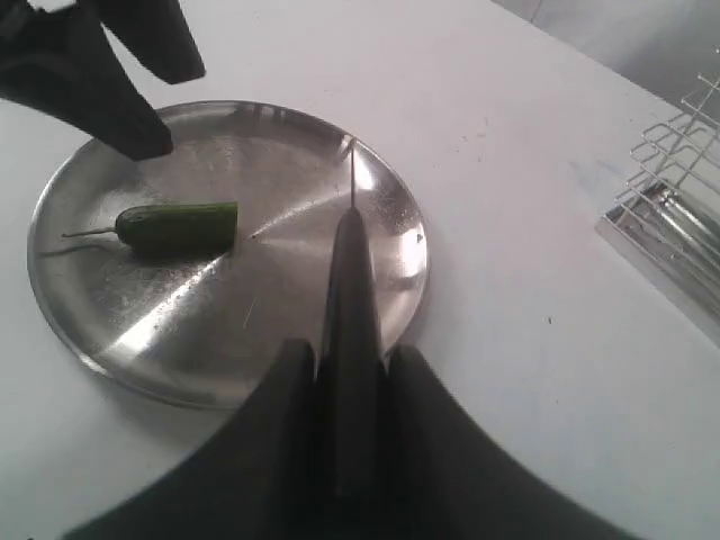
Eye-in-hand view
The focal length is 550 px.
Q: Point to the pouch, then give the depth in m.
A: Not in frame.
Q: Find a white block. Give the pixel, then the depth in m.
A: No white block in this image.
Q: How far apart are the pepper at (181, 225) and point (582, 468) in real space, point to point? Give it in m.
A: 0.307 m.
